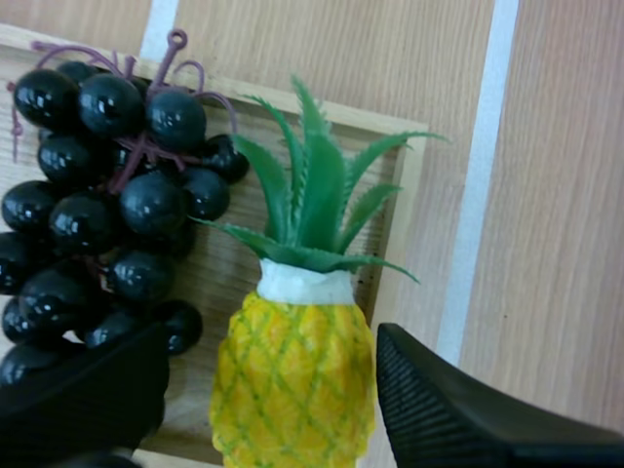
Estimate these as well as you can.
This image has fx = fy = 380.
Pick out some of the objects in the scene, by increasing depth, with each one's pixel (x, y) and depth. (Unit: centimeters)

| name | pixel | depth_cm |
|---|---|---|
| black grape bunch | [90, 253] | 12.2 |
| wooden tray | [219, 271] | 16.6 |

